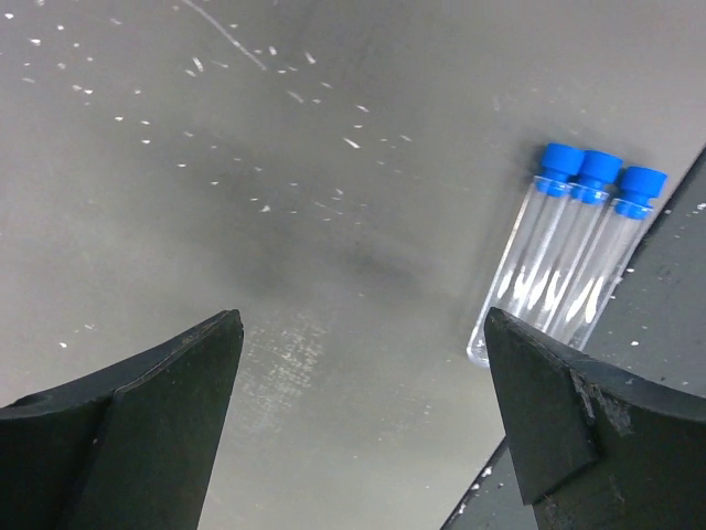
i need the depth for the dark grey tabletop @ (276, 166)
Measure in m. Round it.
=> Somewhere near 0.16 metres.
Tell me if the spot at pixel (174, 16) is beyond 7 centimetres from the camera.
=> Yes
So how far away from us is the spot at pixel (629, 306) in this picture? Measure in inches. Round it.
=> Approximately 7 inches.
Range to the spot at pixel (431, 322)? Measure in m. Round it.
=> That's 0.18 metres.
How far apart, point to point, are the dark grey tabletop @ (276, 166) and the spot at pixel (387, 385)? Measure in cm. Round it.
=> That's roughly 10 centimetres.
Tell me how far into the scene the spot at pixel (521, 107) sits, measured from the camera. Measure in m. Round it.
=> 0.15 metres or so.
